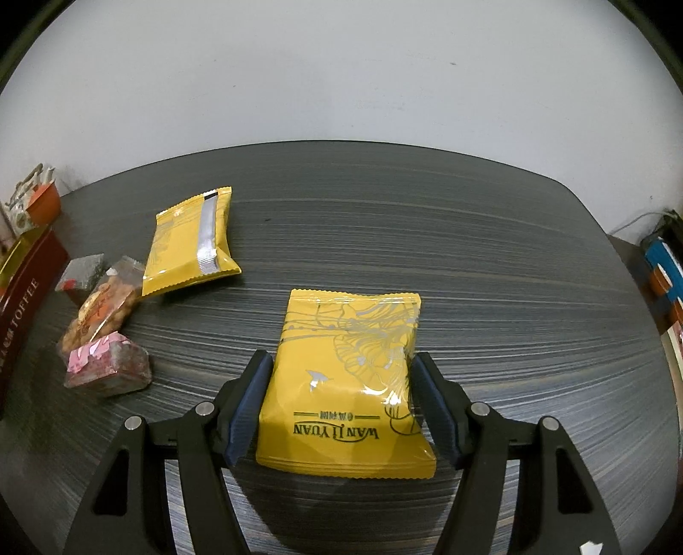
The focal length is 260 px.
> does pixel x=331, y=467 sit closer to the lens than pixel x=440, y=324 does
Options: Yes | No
Yes
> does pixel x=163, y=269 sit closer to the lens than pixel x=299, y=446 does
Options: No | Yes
No
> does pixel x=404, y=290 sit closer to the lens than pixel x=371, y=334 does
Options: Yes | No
No
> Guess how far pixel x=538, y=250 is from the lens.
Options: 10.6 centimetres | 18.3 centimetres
18.3 centimetres
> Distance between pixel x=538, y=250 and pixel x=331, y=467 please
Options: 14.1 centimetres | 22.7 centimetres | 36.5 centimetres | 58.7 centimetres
22.7 centimetres
